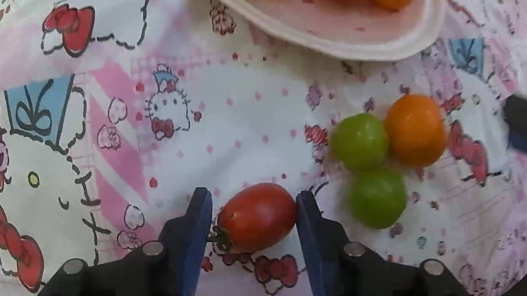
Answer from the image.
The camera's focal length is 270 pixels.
Prompt: After a quarter turn to the left, which edge would the pink plate at (384, 38) be closer to, the bottom or top?
Response: top

Prompt: After a quarter turn clockwise of the image, which of the red oval tomato at (257, 216) or the small orange at (415, 129) lies closer to the right edge?
Response: the small orange

Prompt: Turn the picture upside down. Is the small orange at (415, 129) now to the right or left of the red oval tomato at (257, 216)?
Response: left

Prompt: Which side of the red oval tomato at (257, 216), right or left as the camera sees it, would you poke so that it slides farther from the small orange at (415, 129)?
Response: right

Prompt: If objects in the photo were listed from top to bottom, which of the red oval tomato at (257, 216) or the small orange at (415, 129) would come earlier?
Response: the small orange

